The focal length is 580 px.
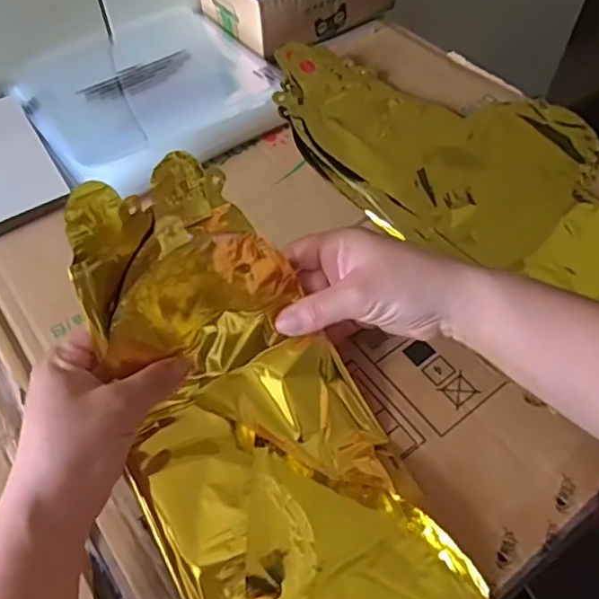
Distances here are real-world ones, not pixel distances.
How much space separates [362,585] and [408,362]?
146 mm

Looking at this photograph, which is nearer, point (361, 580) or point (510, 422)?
point (361, 580)

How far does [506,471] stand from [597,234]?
0.691 ft

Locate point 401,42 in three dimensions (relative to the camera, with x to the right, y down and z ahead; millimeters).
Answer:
(110, -278, 625)

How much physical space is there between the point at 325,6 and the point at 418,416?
43.6cm

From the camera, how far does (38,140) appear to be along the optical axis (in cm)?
52.4

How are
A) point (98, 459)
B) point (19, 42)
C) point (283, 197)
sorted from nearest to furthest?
point (98, 459), point (283, 197), point (19, 42)

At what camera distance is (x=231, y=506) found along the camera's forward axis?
0.349 metres

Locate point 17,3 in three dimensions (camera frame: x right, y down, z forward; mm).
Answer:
(-320, -337, 630)

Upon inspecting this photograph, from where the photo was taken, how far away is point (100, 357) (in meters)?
0.328

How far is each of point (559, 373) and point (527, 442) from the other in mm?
77

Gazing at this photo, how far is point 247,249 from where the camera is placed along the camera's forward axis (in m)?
0.364

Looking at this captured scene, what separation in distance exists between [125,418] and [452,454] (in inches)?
8.14

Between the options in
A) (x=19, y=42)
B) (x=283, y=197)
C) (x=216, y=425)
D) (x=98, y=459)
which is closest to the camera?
(x=98, y=459)

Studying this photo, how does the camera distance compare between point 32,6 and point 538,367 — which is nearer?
point 538,367

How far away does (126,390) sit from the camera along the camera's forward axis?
0.319 meters

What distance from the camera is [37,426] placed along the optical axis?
0.298 meters

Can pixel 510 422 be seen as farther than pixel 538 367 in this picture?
Yes

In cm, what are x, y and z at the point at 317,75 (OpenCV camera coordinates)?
(1.7, -21.4, 54.9)

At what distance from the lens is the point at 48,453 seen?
28.7 cm

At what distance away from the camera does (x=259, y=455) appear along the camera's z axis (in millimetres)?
367

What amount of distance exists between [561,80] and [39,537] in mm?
1453

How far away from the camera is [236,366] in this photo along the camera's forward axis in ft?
1.256
